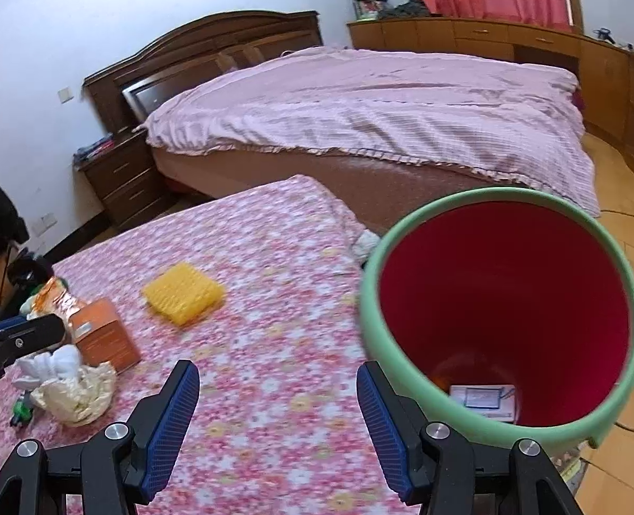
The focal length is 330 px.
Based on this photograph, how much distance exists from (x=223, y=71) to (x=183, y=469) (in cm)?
237.5

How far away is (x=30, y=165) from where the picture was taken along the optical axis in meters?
1.33

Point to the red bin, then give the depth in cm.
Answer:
(499, 302), 33.7 cm

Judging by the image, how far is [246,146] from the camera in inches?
39.53

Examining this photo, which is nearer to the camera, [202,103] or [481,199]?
[481,199]

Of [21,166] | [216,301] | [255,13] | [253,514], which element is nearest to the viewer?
[253,514]

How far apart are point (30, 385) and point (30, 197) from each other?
195.1cm

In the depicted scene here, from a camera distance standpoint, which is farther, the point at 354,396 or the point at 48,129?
the point at 48,129

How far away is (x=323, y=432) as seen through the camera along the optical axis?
0.556 feet

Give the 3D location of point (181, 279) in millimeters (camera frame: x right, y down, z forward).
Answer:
(-126, 20, 287)

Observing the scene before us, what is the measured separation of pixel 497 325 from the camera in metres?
0.35

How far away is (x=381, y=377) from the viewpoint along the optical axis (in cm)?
10.3

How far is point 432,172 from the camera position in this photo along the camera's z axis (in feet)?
2.06

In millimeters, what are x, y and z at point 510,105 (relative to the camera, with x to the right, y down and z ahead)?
(510, -398, 672)

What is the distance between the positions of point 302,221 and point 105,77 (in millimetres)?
2009

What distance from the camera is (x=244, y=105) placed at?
1.27m

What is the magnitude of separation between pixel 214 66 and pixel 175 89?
35.0 cm

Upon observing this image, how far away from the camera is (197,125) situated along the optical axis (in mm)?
1291
